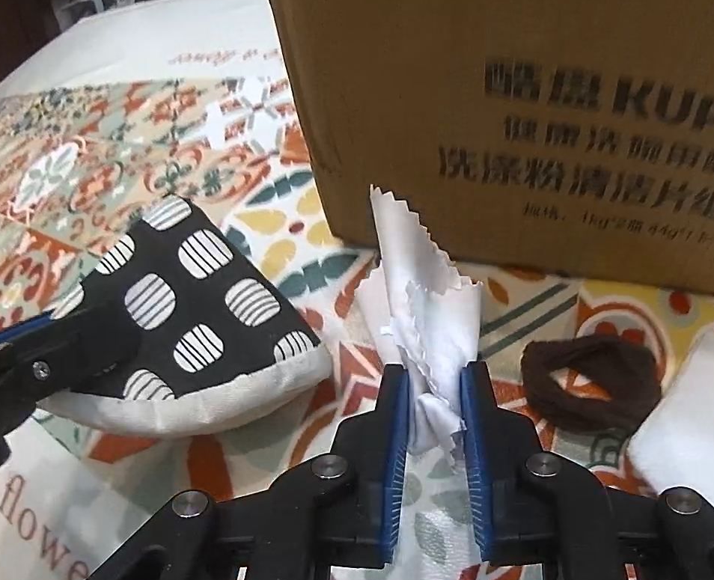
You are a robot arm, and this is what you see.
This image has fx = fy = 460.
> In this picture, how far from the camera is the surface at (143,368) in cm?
13.2 cm.
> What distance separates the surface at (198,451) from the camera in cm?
16.5 cm.
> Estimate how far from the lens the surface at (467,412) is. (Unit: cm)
10.0 cm.
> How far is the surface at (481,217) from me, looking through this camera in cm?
16.5 cm.
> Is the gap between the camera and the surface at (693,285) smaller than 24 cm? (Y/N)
Y.
